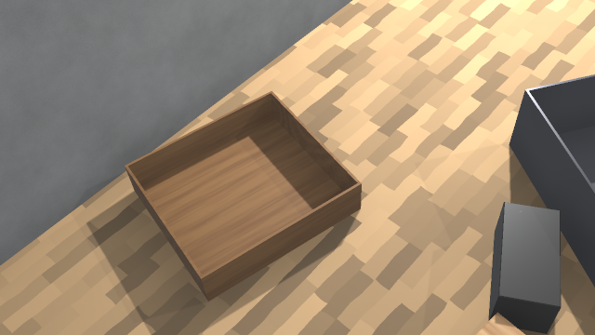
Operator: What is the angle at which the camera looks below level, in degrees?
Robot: 51
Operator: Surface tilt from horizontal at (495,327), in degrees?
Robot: 0
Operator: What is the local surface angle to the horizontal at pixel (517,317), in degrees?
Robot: 90
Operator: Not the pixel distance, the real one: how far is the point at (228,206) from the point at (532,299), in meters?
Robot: 0.25
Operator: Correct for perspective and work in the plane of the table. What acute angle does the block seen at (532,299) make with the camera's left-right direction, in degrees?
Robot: 76
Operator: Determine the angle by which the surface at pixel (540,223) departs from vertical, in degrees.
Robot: 90
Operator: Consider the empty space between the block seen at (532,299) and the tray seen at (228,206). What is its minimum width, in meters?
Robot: 0.11
